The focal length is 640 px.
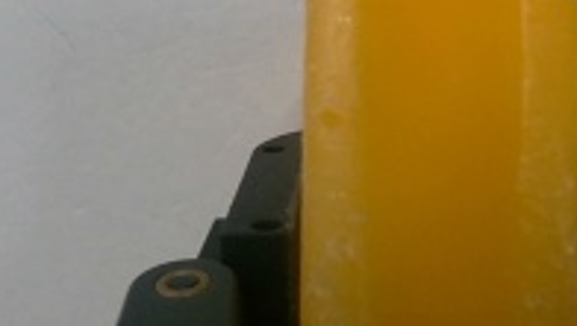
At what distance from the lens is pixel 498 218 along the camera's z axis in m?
0.069

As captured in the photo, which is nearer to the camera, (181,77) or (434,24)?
(434,24)

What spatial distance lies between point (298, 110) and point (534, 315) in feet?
0.250

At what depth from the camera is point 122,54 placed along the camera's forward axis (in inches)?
5.43

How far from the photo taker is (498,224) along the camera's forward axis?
0.227 ft

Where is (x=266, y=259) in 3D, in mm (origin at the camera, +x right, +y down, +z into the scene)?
(-3, 13, 82)

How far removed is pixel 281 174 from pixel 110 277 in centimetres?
4.9

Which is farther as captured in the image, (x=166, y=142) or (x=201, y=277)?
(x=166, y=142)

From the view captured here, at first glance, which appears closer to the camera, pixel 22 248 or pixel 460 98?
pixel 460 98

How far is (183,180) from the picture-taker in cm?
13.2

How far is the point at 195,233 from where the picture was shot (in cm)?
13.0

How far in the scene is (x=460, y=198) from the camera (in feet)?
0.230

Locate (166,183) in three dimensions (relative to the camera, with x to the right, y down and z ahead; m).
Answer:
(-0.024, 0.004, 0.132)

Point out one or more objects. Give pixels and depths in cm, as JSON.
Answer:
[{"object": "orange soap bar", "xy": [448, 201], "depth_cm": 7.0}]

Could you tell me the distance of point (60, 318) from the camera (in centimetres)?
12.8

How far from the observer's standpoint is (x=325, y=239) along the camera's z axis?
2.86 inches

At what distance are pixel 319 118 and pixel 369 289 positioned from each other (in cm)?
2.1
